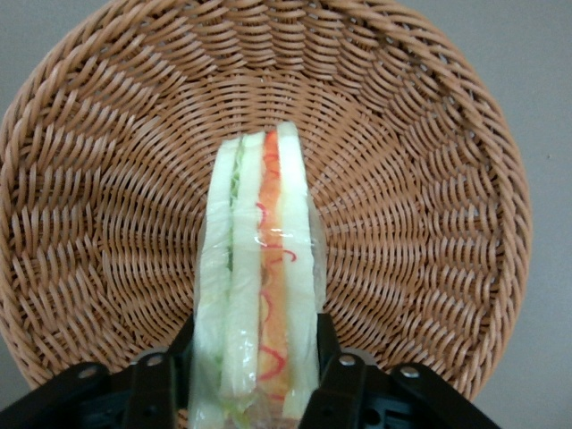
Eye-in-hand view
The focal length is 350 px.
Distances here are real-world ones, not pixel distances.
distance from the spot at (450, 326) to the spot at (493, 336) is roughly 2.6 centimetres
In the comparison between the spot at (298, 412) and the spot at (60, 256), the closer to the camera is the spot at (298, 412).
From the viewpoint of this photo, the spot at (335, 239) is 22.6 centimetres away.
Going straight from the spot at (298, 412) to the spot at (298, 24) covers 18.6 centimetres.
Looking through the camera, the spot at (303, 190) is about 16.0 centimetres away.
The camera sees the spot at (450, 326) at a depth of 20.9 centimetres.
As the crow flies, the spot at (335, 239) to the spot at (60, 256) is 17.1 centimetres.
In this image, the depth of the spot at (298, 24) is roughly 18.5 centimetres.
